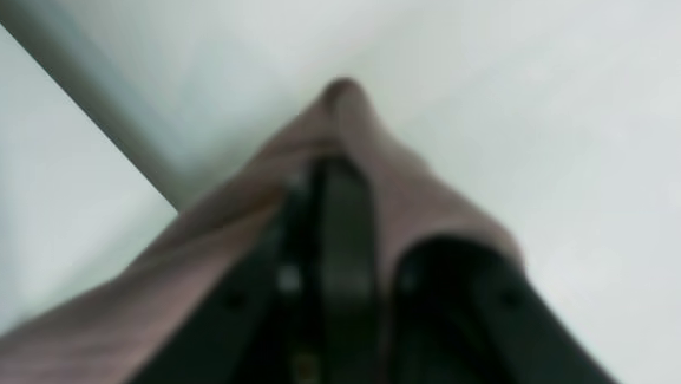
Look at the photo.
- Of the point at 531,313 and the point at 231,123, which has the smaller depth?
- the point at 531,313
- Need to know the nearer one: the point at 483,160 or the point at 105,79.
- the point at 483,160
- What's the depth to the point at 404,54? (Unit: millimetres) A rough figure will do.
- 579mm
- Does the camera see the point at 678,95 from a shorter distance than the point at 133,115?
- yes
- distance the point at 483,160 and the point at 404,54
(Unit: millimetres) A rough figure will do.
- 117mm
